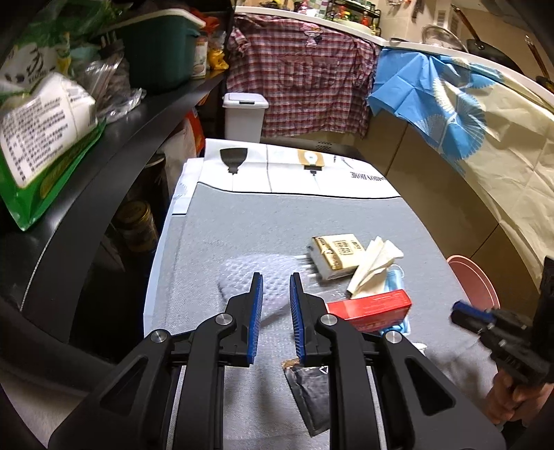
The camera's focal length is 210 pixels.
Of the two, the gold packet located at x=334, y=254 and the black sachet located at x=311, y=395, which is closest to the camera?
The black sachet
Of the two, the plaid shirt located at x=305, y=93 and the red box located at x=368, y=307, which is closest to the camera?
The red box
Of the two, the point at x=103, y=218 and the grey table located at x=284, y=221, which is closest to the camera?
The point at x=103, y=218
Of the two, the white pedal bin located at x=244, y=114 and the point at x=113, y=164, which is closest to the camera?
The point at x=113, y=164
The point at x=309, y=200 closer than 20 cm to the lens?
No
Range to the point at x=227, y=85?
About 871 mm
